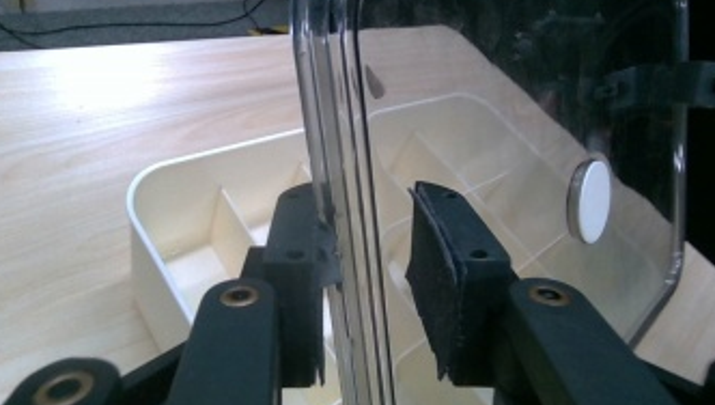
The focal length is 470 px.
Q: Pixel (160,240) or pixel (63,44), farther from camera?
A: Pixel (63,44).
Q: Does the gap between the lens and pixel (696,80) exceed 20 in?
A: No.
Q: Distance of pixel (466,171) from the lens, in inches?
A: 7 in.
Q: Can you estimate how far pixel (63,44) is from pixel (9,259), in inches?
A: 49 in.
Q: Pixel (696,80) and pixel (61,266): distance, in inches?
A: 14 in.
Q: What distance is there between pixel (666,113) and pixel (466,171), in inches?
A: 8 in.
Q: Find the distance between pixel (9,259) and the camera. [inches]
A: 9 in.
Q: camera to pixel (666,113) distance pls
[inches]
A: 12 in.
